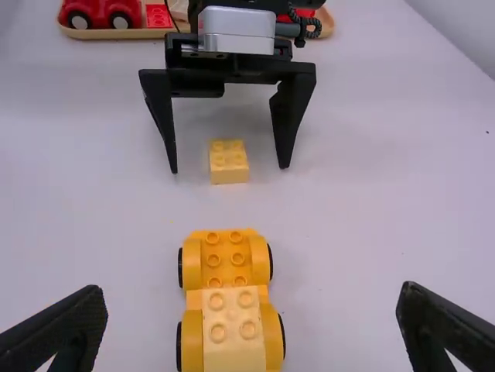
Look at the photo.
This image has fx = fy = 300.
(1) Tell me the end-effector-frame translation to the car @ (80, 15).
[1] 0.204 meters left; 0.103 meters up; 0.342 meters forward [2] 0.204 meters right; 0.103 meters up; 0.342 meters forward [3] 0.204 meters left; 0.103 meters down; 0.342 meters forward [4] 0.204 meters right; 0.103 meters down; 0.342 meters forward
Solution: [1]
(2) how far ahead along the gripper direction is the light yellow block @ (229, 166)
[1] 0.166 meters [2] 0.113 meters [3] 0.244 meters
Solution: [1]
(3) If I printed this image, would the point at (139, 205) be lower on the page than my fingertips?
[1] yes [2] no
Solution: [2]
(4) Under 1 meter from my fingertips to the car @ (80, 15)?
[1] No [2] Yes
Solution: [2]
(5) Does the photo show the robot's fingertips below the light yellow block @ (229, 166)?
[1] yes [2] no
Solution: [1]
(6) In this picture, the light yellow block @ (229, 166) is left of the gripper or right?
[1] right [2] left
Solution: [2]
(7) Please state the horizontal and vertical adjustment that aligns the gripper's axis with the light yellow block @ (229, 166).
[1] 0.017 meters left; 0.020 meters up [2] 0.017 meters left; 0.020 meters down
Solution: [2]
